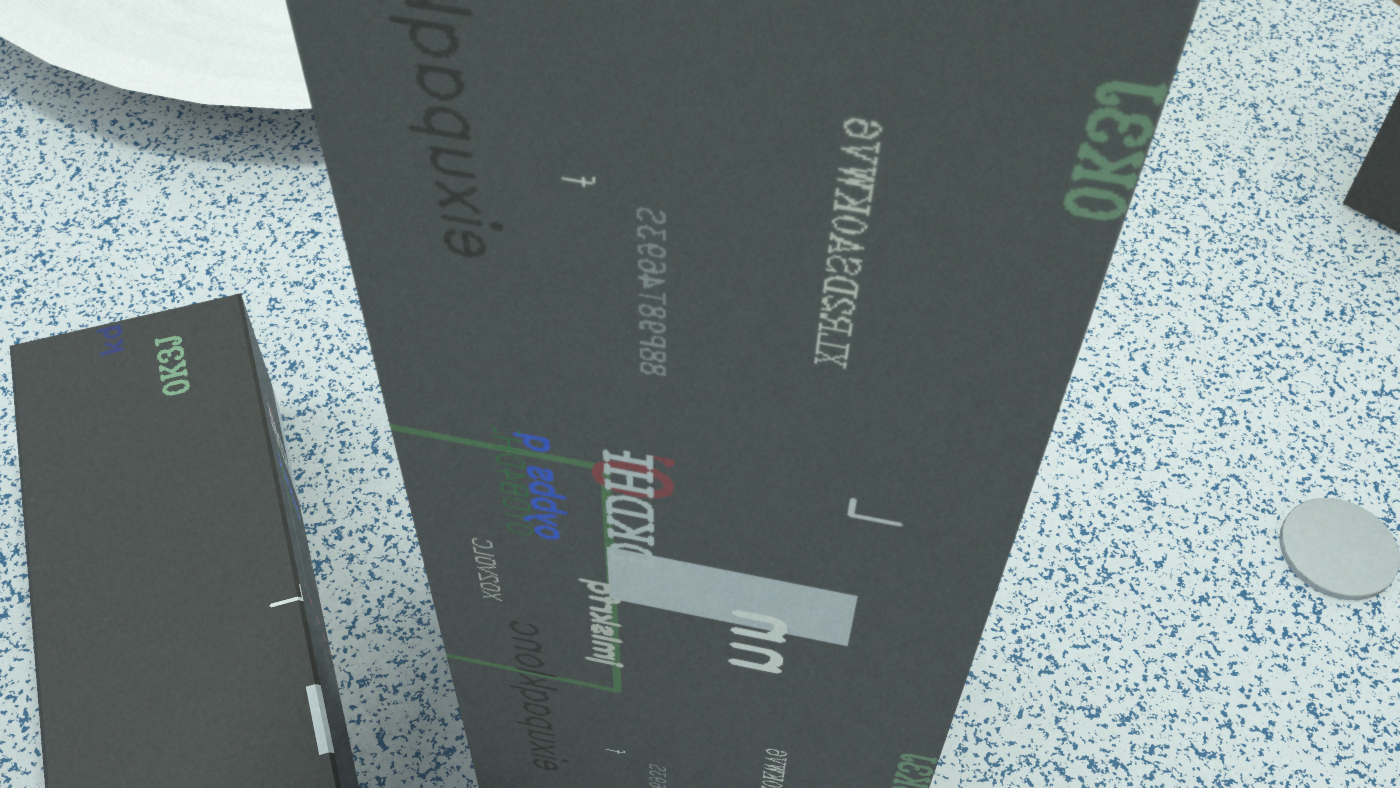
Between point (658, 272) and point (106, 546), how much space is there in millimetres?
170

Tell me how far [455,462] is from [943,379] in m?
0.061

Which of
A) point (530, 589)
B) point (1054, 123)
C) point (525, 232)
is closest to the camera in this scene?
point (1054, 123)

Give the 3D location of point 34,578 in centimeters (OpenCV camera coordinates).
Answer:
(-11.8, 3.3, 26.9)

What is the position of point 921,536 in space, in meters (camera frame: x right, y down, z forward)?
(0.025, 0.016, 0.169)

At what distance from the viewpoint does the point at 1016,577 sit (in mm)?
319

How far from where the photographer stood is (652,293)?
14.6 cm

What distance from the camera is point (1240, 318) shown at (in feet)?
1.191

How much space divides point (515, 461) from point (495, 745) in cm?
8.3

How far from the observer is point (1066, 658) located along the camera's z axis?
0.307m

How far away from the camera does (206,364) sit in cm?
29.9

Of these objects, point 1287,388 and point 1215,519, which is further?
point 1287,388

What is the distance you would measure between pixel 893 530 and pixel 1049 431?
26 mm

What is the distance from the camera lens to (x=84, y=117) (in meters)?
0.398

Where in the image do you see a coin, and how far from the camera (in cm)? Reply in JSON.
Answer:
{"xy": [1339, 549], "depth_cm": 32.2}

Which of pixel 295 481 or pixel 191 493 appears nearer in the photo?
pixel 191 493

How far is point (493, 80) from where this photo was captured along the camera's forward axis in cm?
12.9

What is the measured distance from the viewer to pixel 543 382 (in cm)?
16.1
